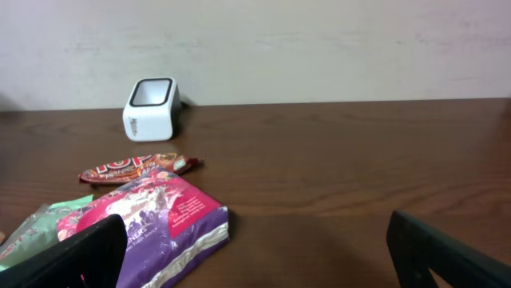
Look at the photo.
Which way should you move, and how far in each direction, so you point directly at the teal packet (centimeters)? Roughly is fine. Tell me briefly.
Translate 22 cm left and 12 cm down.
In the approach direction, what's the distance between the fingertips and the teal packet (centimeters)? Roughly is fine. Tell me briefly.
Approximately 12 cm.
